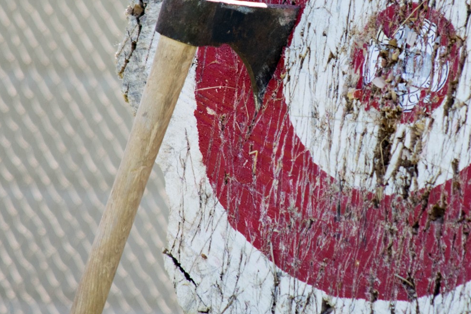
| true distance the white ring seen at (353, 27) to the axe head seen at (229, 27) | 0.16 m |
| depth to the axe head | 1.24 m |
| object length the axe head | 0.16 m |
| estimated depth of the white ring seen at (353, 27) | 1.28 m |
